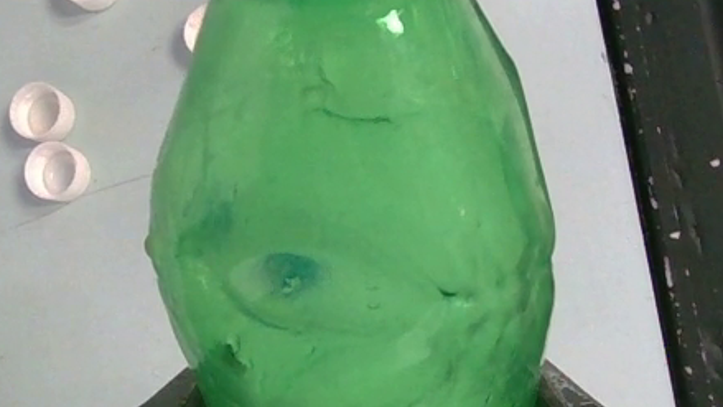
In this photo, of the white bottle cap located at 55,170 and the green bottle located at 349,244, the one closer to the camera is the green bottle.
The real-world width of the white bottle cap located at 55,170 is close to 3.6 centimeters.
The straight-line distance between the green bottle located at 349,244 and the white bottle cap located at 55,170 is 35.2 centimeters.
